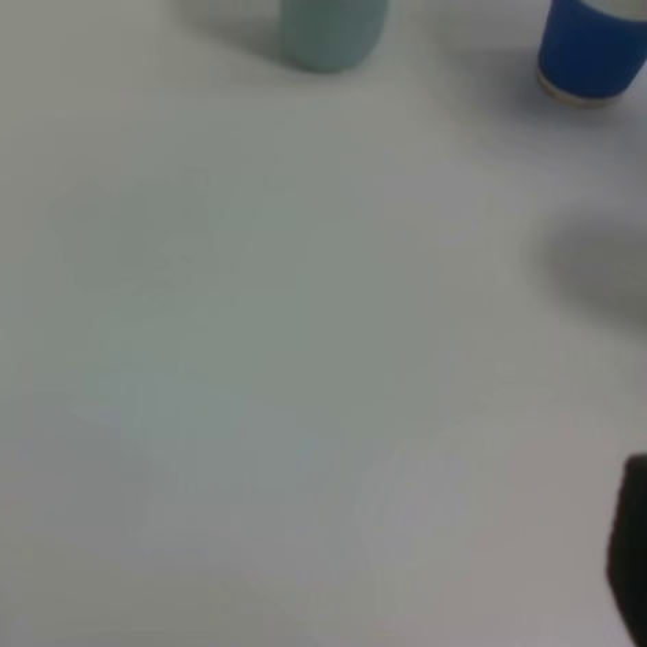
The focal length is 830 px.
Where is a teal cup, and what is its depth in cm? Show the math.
Position in the image: (331, 30)
Endpoints: (277, 37), (380, 37)
Span in the image = 380 - 277 = 103 px
True span: about 5.6 cm
Distance from the camera = focal length * true span / span in the image = 830 * 5.6 / 103 = 45.1 cm
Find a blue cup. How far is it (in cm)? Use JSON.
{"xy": [592, 47], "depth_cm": 41.0}
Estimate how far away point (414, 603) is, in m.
0.28
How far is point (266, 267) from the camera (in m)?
0.38
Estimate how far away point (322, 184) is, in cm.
41.9
